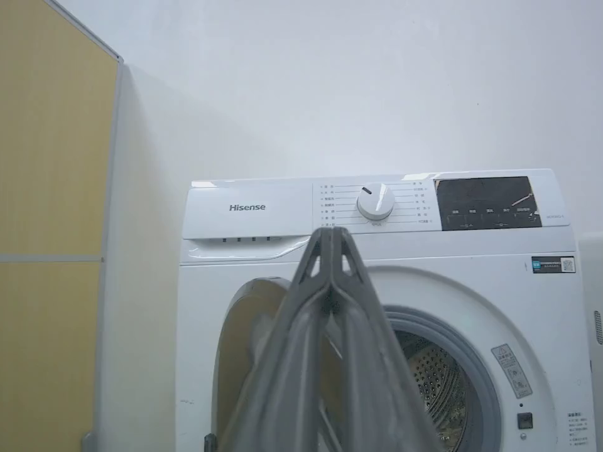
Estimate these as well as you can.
[request] i need the depth for the machine at (251, 251)
[cm]
[reply] 47
[request] i need the depth for point (186, 131)
[cm]
[reply] 103
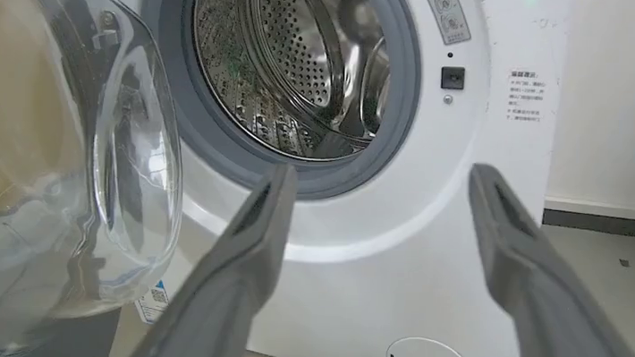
[request] i need the depth for point (489, 106)
[cm]
[reply] 39
[request] i need the depth for point (281, 67)
[cm]
[reply] 91
